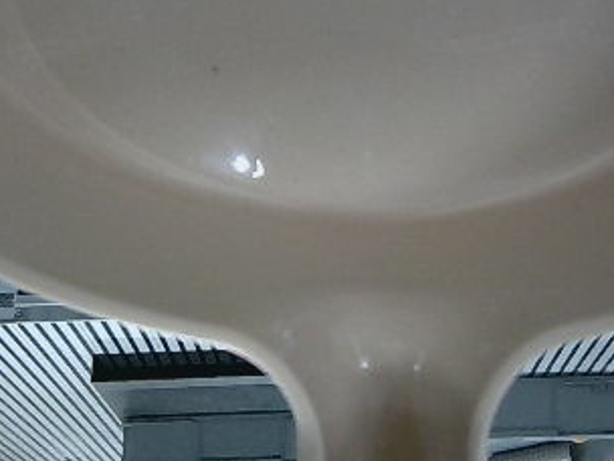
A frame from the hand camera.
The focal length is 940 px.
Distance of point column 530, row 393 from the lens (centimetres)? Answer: 132.1
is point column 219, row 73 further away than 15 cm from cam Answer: Yes.
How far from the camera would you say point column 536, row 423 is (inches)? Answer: 51.4
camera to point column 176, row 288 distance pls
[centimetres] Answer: 15.9
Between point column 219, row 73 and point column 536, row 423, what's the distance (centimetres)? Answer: 119.4
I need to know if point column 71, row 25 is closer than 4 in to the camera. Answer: No.
